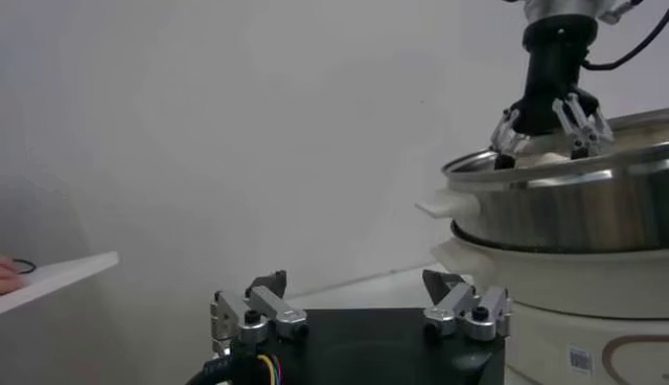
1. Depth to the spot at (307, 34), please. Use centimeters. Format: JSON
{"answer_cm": 64.1}
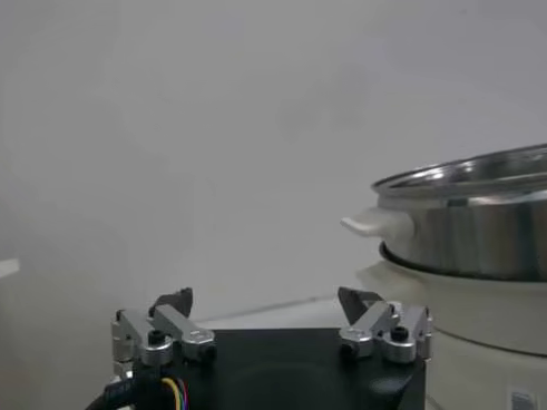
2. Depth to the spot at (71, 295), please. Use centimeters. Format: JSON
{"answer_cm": 68.4}
